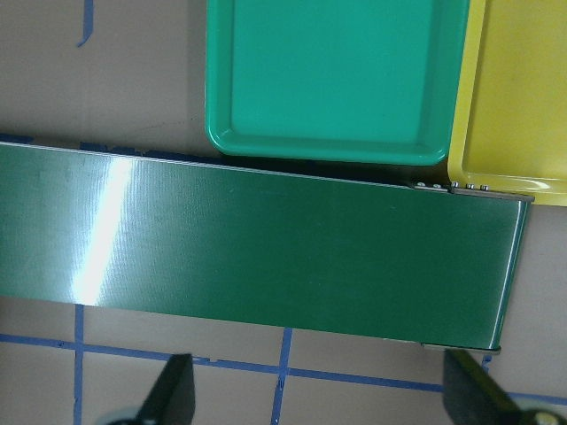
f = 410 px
**Question:** Given 0.3 m, is the surface at (60, 52) nearer the camera than that?
A) Yes
B) No
**Answer:** B)

**Question:** Give the depth of the surface at (253, 100) relative to the camera.
A) 3.641 m
B) 0.431 m
C) 0.877 m
D) 1.787 m
**Answer:** B)

**Question:** distance from camera to the surface at (461, 104)?
A) 0.268 m
B) 0.404 m
**Answer:** B)

**Question:** What's the camera depth reading for the surface at (376, 220)?
A) 0.138 m
B) 0.273 m
C) 0.384 m
D) 0.194 m
**Answer:** C)

**Question:** What is the distance between the surface at (60, 52) and the surface at (371, 151), measured point to point?
A) 0.542 m
B) 0.865 m
C) 0.213 m
D) 0.340 m
**Answer:** D)

